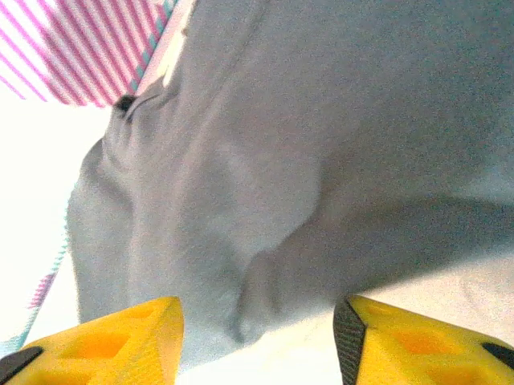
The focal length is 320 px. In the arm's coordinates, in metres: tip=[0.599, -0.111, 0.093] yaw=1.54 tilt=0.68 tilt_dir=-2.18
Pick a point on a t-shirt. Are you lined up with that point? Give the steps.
T-shirt: pixel (265, 144)
Where the gripper would land if lowered straight down: (327, 261)
Error right in the picture ≈ -0.031 m
Error up in the picture ≈ 0.051 m
Picture right, in the arm's axes = (cos(yaw), sin(yaw)) = (cos(1.54), sin(1.54)) = (0.031, 1.000)
Picture up, in the arm's axes = (-sin(yaw), cos(yaw)) = (-1.000, 0.031)
Move = error right * picture right + error up * picture up = -0.031 * (0.031, 1.000) + 0.051 * (-1.000, 0.031) = (-0.052, -0.029) m
Target = tip + move = (0.599, -0.111) + (-0.052, -0.029) = (0.547, -0.140) m
Length of the move = sqrt((-0.052)^2 + (-0.029)^2) = 0.060 m
Lined up (within 0.02 m)? 0.060 >= 0.02, so no
